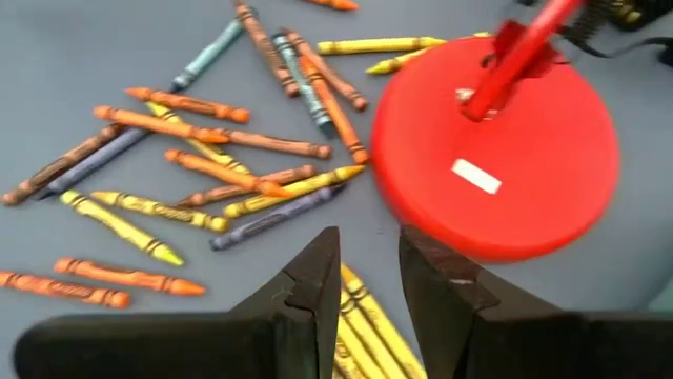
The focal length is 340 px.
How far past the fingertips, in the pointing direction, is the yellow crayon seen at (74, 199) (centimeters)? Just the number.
10.6
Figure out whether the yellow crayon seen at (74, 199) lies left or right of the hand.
left
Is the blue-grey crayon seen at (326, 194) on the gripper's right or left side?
left
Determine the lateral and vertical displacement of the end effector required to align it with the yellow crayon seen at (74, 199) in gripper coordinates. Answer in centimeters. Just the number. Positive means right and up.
(-18.1, -2.7)
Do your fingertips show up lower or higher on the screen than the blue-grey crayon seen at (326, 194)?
lower
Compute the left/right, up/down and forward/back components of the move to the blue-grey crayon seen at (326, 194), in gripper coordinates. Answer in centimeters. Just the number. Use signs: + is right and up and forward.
(-1.8, -2.3, 10.6)
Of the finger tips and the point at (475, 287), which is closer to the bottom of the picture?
the point at (475, 287)
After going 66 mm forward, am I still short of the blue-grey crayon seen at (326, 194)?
yep
